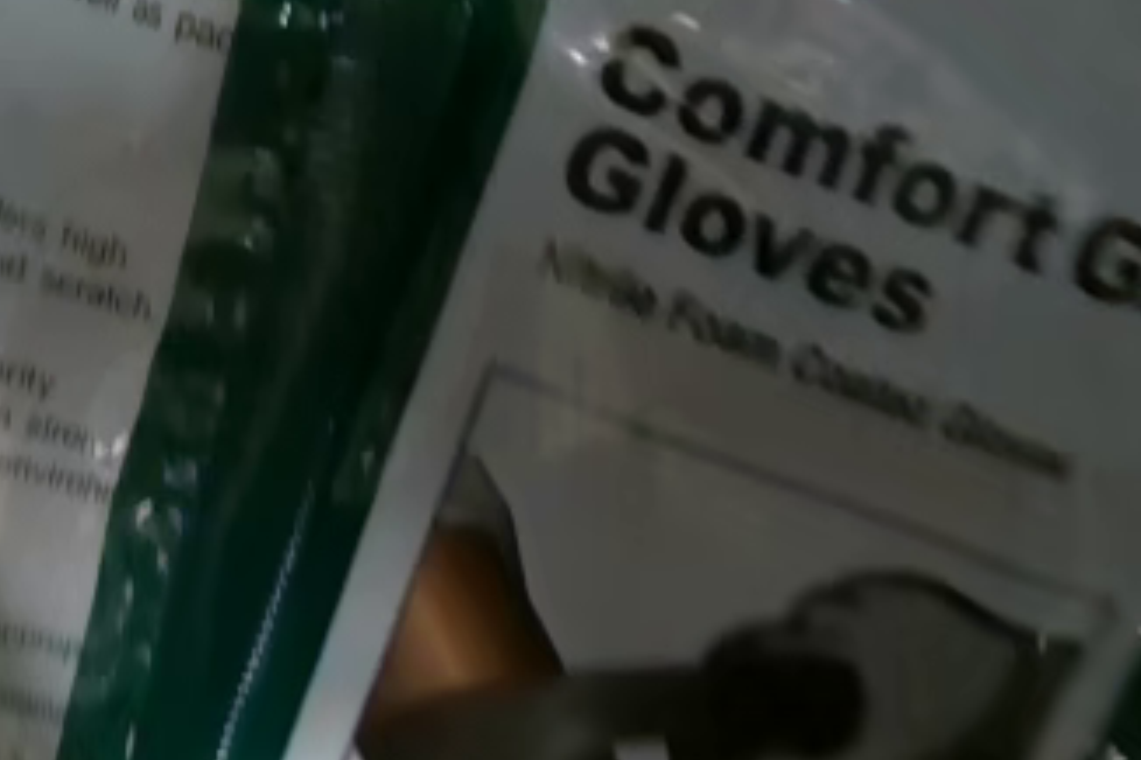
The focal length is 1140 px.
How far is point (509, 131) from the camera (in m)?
0.08
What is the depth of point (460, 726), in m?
0.09
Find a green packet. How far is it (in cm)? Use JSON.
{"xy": [943, 222], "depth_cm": 8.1}
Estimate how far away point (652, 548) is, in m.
0.09
